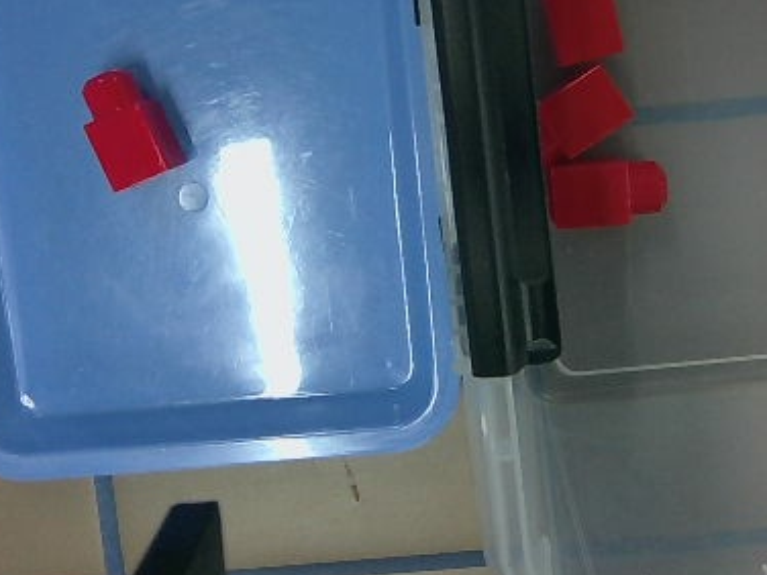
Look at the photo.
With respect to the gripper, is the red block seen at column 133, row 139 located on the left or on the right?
left
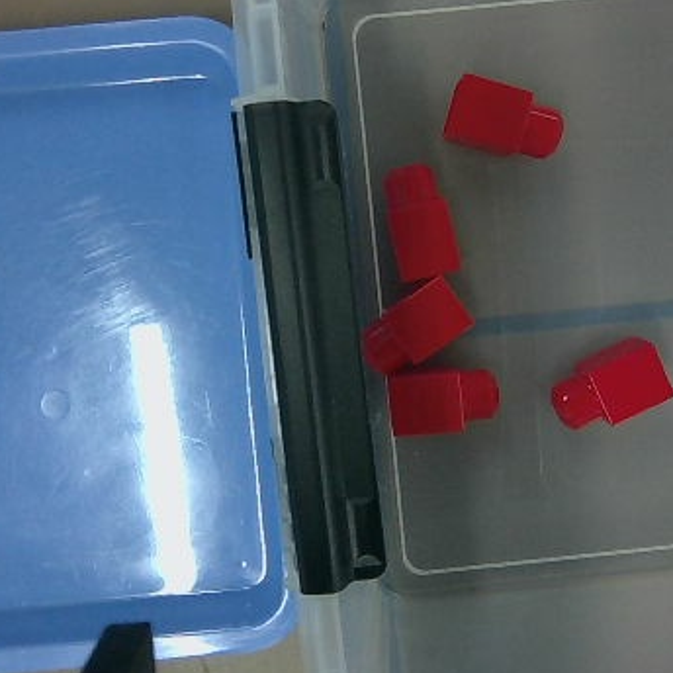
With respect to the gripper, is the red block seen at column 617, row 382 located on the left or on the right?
right
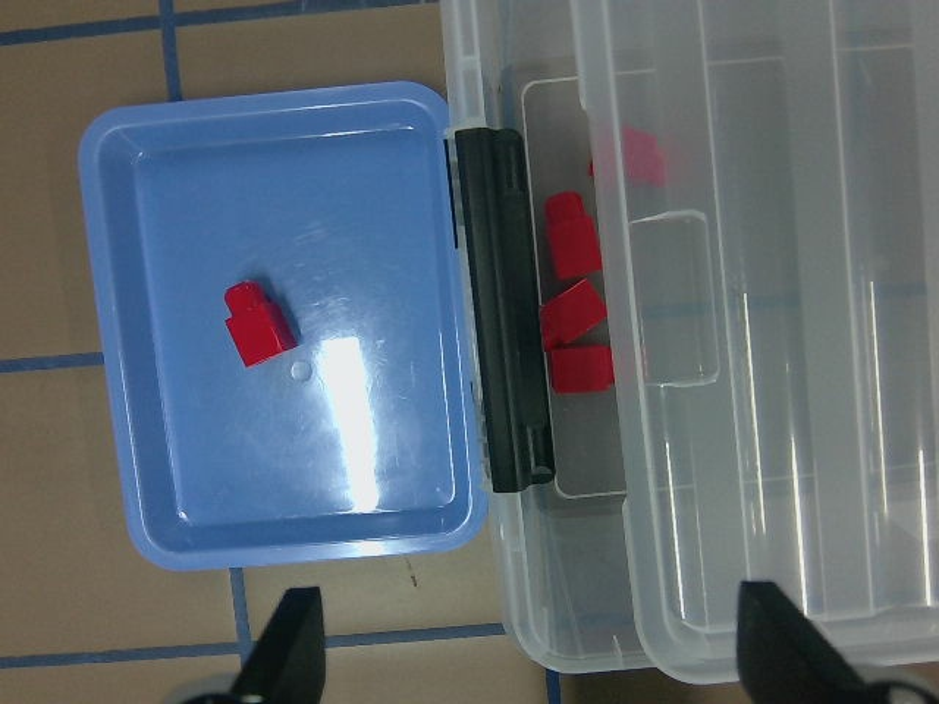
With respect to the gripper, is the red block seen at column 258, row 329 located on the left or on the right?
left
